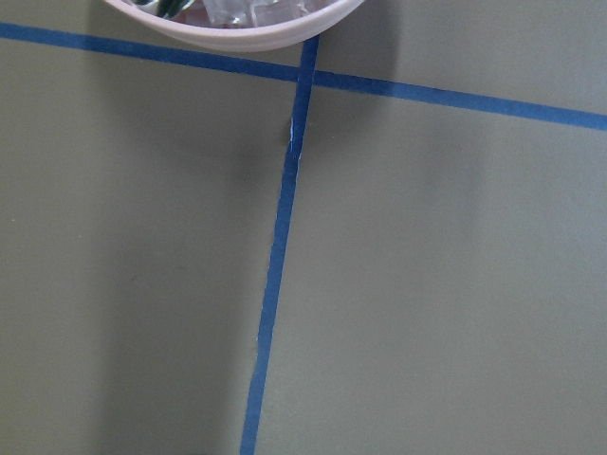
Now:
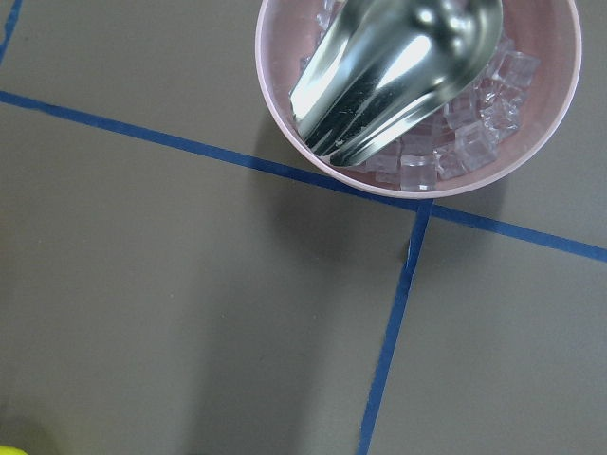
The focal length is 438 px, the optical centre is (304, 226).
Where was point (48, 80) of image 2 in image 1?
out of view
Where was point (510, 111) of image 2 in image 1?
out of view
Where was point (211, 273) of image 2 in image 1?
[57, 187]
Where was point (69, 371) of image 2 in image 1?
out of view
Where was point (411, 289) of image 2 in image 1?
[298, 176]
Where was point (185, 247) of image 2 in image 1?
[20, 160]
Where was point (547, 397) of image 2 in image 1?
[461, 277]
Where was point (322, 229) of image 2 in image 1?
[186, 117]
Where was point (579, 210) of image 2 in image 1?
[487, 58]
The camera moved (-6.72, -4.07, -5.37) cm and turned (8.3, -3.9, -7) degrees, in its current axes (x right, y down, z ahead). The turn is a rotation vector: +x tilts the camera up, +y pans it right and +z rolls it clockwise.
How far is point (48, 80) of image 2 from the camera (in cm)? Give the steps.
In image 1: out of view, so can't triangulate
Estimated depth: about 39.3 cm
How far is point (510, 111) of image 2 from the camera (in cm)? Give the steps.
In image 1: out of view, so can't triangulate
Estimated depth: about 31.1 cm
